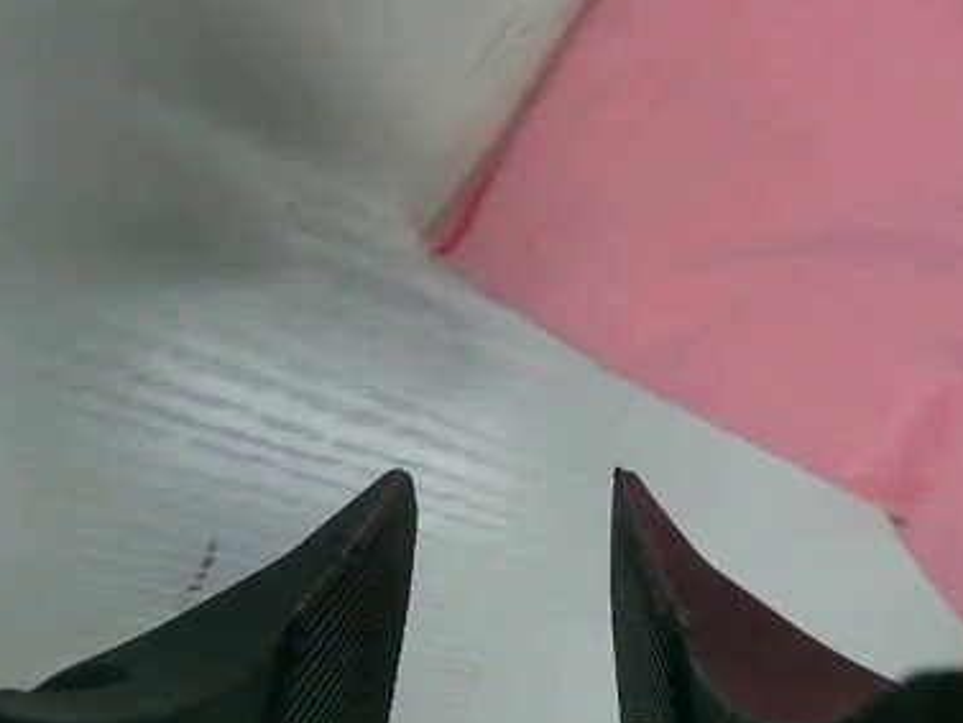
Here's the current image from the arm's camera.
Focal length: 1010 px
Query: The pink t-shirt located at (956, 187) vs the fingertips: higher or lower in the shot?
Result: higher
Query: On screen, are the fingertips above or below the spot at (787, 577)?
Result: above
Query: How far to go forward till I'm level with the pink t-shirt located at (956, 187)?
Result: approx. 11 cm
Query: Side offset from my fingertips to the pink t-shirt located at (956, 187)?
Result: right 10 cm
